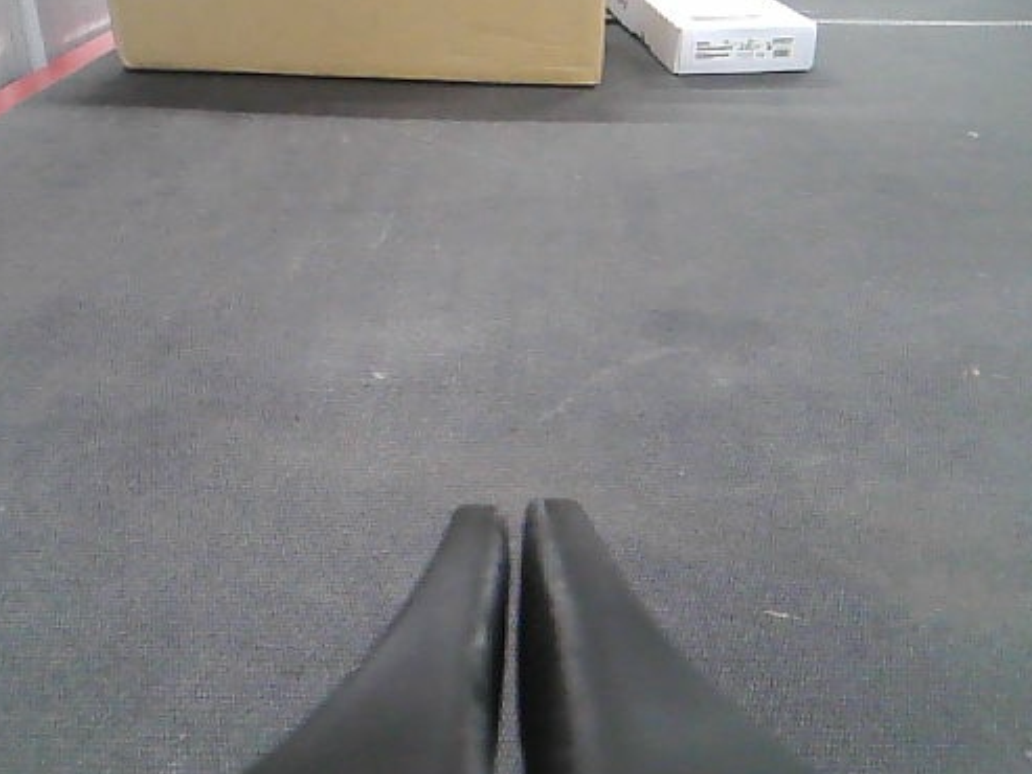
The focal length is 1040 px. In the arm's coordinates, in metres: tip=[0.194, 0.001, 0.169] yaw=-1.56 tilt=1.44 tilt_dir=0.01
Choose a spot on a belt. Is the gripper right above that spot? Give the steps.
Belt: pixel (817, 337)
Going straight down, the gripper lands: below the image
Error right in the image ≈ 0.156 m
Error up in the image ≈ 0.356 m
Image right, in the arm's axes = (cos(yaw), sin(yaw)) = (cos(-1.56), sin(-1.56)) = (0.011, -1.000)
Image up, in the arm's axes = (-sin(yaw), cos(yaw)) = (1.000, 0.011)
Move = error right × image right + error up × image up = 0.156 × (0.011, -1.000) + 0.356 × (1.000, 0.011) = (0.358, -0.152) m
New position = tip + move = (0.194, 0.001) + (0.358, -0.152) = (0.552, -0.151) m
Length of the move = √(0.358² + (-0.152)²) = 0.389 m
Lined up (within 0.02 m)? 0.389 ≥ 0.02, so no
